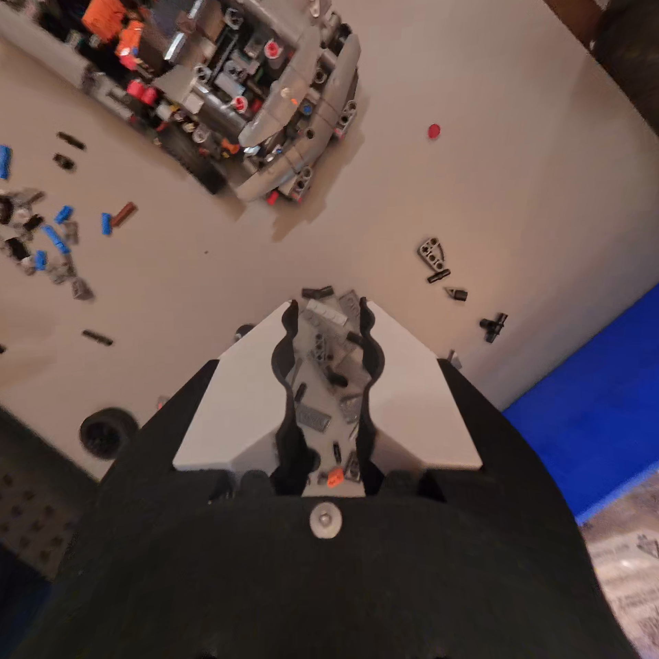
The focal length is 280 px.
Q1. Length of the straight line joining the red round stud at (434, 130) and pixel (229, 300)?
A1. ~191 mm

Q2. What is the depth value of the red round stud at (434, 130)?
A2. The red round stud at (434, 130) sits about 188 mm away.

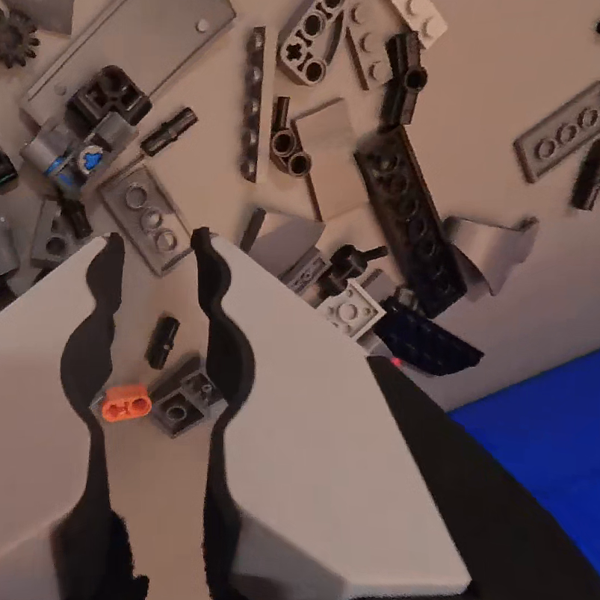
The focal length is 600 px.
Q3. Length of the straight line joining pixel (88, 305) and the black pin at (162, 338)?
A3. ~78 mm

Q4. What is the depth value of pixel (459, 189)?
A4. Pixel (459, 189) sits about 206 mm away.

